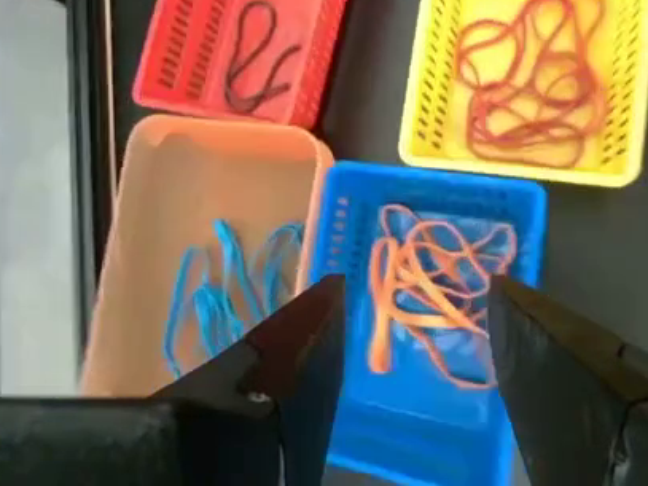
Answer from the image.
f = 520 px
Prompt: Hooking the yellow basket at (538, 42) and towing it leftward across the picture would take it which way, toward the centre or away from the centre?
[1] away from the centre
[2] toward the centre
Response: [2] toward the centre

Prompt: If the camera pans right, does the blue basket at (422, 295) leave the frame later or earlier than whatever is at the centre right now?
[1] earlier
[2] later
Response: [2] later

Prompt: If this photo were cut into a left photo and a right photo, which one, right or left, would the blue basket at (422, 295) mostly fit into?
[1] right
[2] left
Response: [1] right

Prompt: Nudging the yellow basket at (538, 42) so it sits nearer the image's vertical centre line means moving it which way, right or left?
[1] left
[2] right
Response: [1] left

